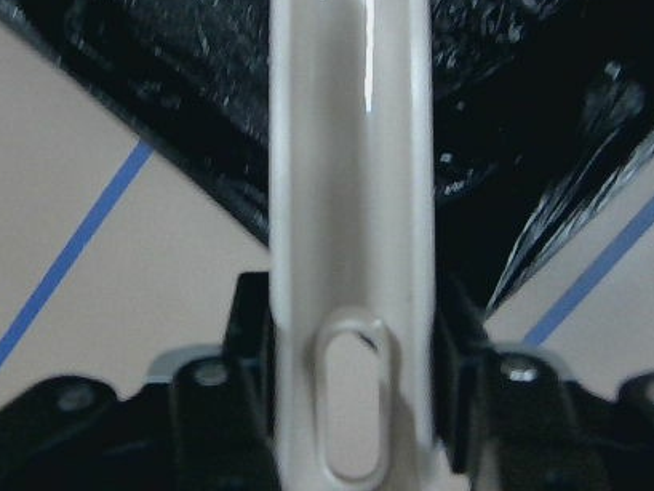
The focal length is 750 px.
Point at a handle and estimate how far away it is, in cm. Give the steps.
Location: (350, 21)
Edges: (271, 225), (433, 225)
Size in the image = 433 − 271 = 162 px
Real size ≈ 3.1 cm
Distance = focal length × real size ÷ size in the image = 750 × 3.1 ÷ 162 = 14.4 cm
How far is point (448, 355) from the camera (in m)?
0.127
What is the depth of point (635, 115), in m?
0.303
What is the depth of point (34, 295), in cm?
43.8
